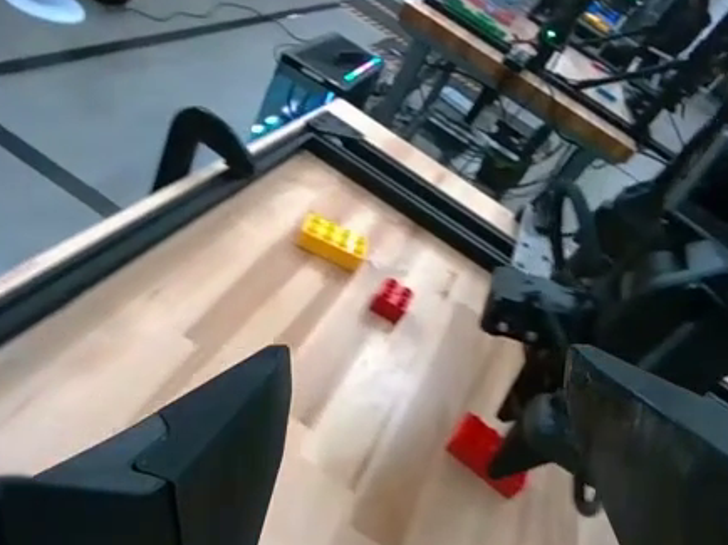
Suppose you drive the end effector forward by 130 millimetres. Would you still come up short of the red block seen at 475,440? yes
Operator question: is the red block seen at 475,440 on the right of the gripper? yes
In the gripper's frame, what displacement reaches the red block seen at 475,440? right: 60 millimetres / down: 207 millimetres / forward: 258 millimetres
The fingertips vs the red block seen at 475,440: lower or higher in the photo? higher
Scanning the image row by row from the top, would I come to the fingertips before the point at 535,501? yes
